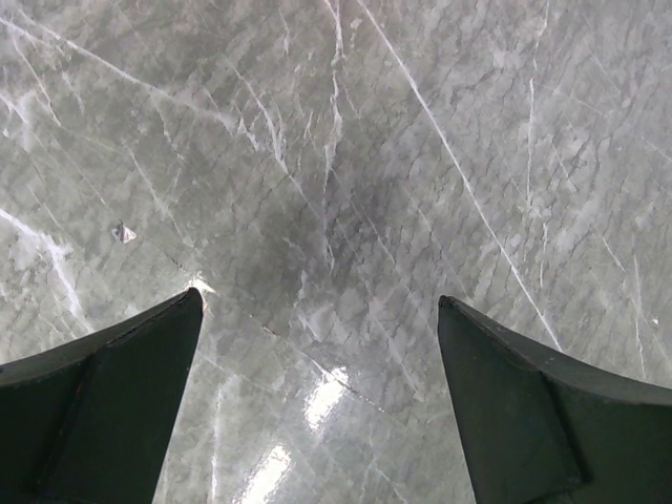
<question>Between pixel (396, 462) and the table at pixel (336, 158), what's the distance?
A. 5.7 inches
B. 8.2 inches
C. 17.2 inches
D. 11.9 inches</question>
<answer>B</answer>
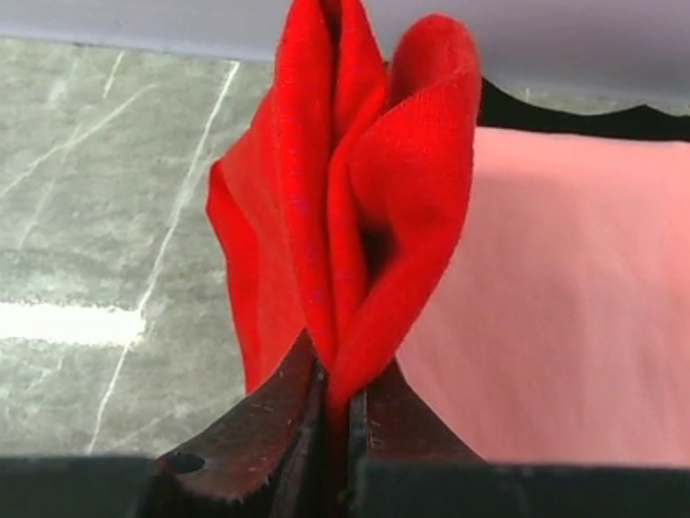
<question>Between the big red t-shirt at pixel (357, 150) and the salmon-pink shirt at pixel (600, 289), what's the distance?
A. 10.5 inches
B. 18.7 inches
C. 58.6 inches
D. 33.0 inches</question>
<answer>A</answer>
